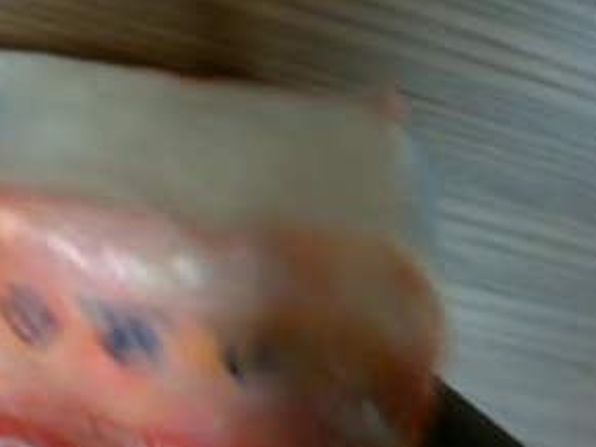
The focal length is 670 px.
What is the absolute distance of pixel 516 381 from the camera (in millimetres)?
111

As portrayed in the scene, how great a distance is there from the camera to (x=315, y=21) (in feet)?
0.225

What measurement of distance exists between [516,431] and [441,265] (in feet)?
0.141

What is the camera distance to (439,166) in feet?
0.273

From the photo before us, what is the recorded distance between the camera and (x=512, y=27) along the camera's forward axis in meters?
0.074

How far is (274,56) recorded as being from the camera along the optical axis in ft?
0.230

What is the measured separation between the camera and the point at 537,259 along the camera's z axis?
0.095m

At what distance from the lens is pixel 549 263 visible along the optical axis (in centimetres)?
9.6

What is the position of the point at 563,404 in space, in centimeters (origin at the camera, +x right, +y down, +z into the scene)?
(4.1, 2.8, 11.6)

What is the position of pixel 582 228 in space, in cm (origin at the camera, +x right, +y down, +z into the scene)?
(3.6, 0.0, 9.3)

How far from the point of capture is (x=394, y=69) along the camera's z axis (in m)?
0.074

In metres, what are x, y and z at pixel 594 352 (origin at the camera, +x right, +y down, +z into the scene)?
(0.043, 0.019, 0.109)

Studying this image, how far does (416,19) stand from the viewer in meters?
0.071
